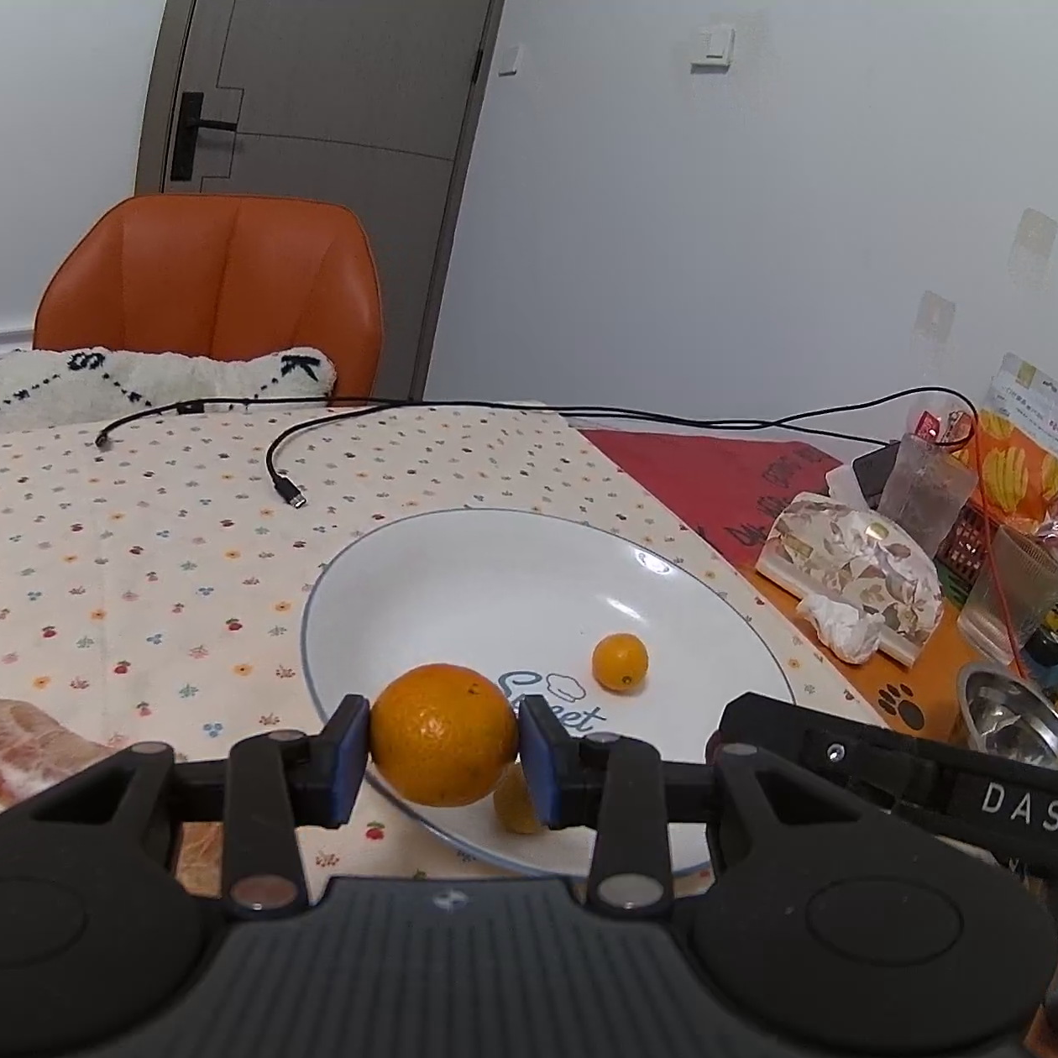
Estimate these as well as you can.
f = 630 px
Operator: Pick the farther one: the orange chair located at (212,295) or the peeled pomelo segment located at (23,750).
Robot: the orange chair
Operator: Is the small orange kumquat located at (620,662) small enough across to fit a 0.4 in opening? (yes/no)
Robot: no
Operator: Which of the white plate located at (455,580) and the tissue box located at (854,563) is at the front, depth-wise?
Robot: the white plate
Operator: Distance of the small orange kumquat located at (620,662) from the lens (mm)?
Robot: 262 mm
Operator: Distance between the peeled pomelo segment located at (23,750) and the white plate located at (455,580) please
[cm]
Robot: 20.2 cm
